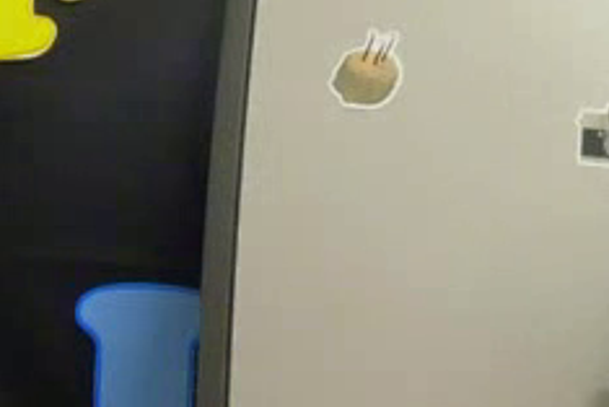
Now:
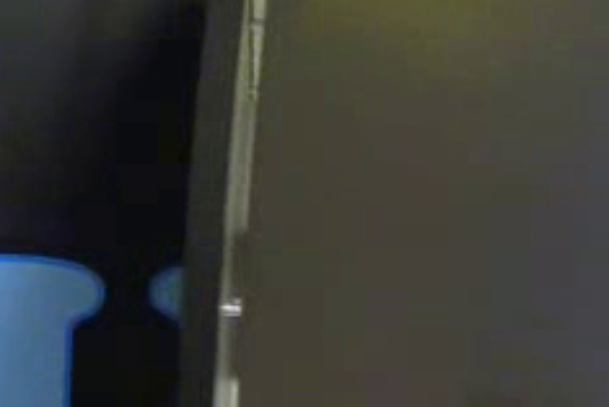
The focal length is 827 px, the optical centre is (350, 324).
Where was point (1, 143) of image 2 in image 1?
[134, 193]
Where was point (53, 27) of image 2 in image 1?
[172, 95]
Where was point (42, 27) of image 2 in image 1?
[164, 96]
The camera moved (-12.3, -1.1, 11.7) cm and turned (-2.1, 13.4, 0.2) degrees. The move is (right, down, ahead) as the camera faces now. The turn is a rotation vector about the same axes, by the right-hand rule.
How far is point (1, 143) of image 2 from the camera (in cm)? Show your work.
Match in image 1: (134, 193)
Lens distortion: too large to triangulate
Depth ≈ 66.2 cm
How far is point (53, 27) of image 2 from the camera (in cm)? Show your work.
Match in image 1: (172, 95)
Lens distortion: too large to triangulate
Depth ≈ 66.7 cm
